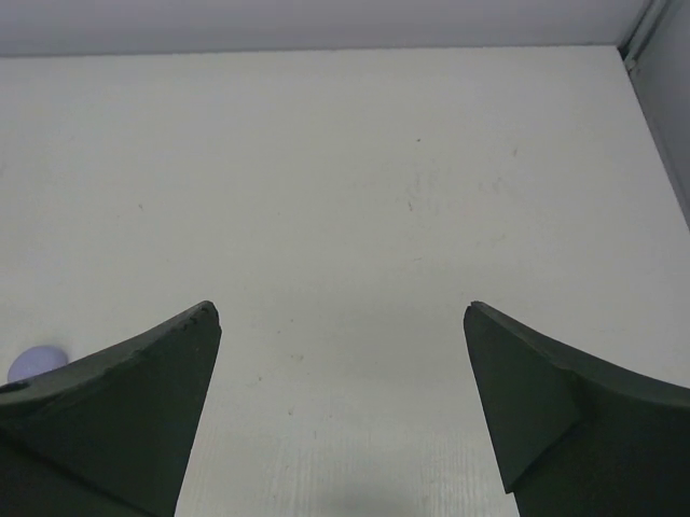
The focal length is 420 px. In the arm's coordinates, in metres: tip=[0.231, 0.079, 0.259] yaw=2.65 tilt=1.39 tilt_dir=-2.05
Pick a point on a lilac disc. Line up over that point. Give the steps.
Lilac disc: pixel (39, 360)
Going straight down, the gripper lands at: (362, 418)
Gap right in the image ≈ -0.303 m
Gap up in the image ≈ 0.049 m
Image right, in the arm's axes = (cos(yaw), sin(yaw)) = (cos(2.65), sin(2.65)) = (-0.882, 0.472)
Image up, in the arm's axes = (-sin(yaw), cos(yaw)) = (-0.472, -0.882)
Move = gap right × image right + gap up × image up = -0.303 × (-0.882, 0.472) + 0.049 × (-0.472, -0.882) = (0.244, -0.186) m
Target = tip + move = (0.231, 0.079) + (0.244, -0.186) = (0.475, -0.107) m
Length of the move = √(0.244² + (-0.186)²) = 0.307 m
Lined up before the move (within 0.02 m)? 0.307 ≥ 0.02, so no
